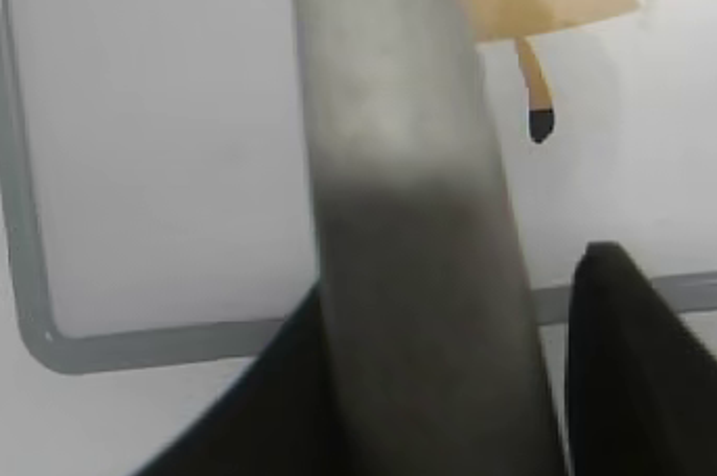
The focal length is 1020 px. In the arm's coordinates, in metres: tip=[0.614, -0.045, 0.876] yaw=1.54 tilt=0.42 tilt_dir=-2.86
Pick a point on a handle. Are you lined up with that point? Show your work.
Handle: pixel (394, 72)
Going straight down, the gripper lands at: (479, 331)
Gap right in the image ≈ -0.003 m
Gap up in the image ≈ 0.030 m
Image right, in the arm's axes = (cos(yaw), sin(yaw)) = (cos(1.54), sin(1.54)) = (0.031, 1.000)
Image up, in the arm's axes = (-sin(yaw), cos(yaw)) = (-1.000, 0.031)
Move = gap right * image right + gap up * image up = -0.003 * (0.031, 1.000) + 0.030 * (-1.000, 0.031) = (-0.030, -0.002) m
Target = tip + move = (0.614, -0.045) + (-0.030, -0.002) = (0.584, -0.047) m
Length of the move = sqrt((-0.030)^2 + (-0.002)^2) = 0.030 m
Lined up (within 0.02 m)? 0.030 >= 0.02, so no
